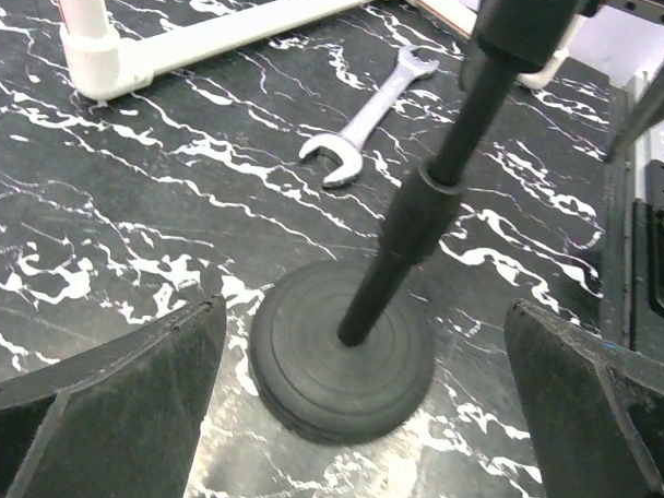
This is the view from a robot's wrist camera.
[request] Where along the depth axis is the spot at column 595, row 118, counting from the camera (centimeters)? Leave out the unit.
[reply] 49.8
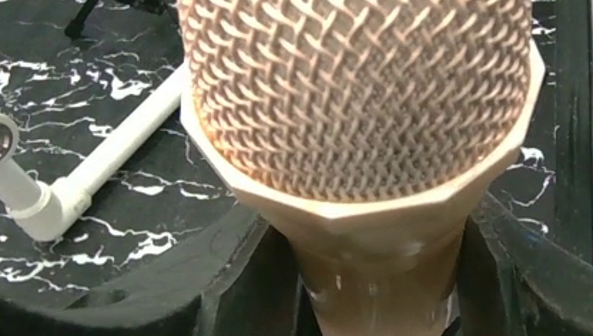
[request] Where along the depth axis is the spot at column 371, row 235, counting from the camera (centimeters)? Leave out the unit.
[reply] 8.5
